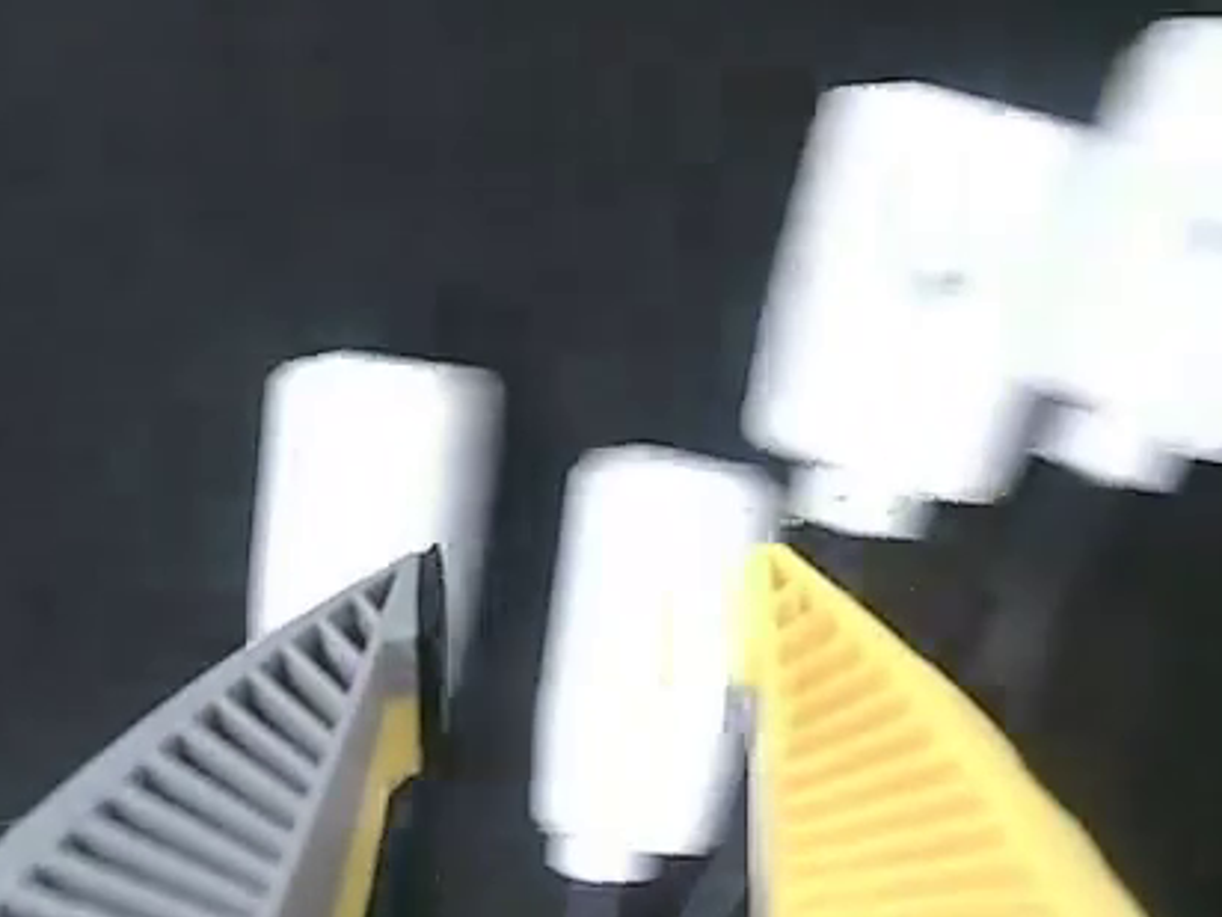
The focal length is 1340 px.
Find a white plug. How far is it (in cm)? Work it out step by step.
Pixel: (882, 384)
Endpoints: (863, 532), (947, 89)
Apparent span = √((947 − 863)² + (532 − 89)²) = 451 px
Real span ≈ 6.3 cm
Distance = focal length × real span ÷ apparent span = 1340 × 6.3 ÷ 451 = 18.7 cm
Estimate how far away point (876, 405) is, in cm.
18.9
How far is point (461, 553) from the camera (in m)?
0.201
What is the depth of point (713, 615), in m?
0.176
